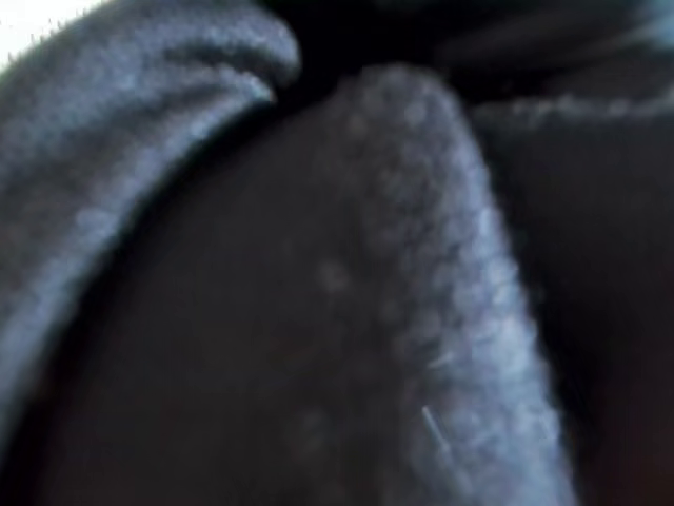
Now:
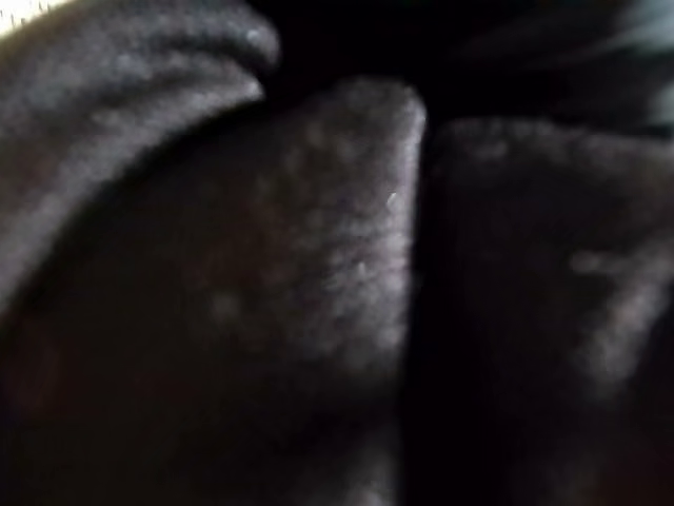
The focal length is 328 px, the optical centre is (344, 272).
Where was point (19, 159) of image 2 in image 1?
moved
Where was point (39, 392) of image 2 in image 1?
moved
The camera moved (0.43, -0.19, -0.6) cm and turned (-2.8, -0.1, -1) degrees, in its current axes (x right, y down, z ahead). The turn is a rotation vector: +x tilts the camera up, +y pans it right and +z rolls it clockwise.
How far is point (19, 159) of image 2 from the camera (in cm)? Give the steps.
Same point in image 1: it moved, so can't triangulate
Estimated depth ≈ 5.0 cm
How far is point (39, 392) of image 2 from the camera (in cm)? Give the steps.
Same point in image 1: it moved, so can't triangulate
Estimated depth ≈ 4.9 cm
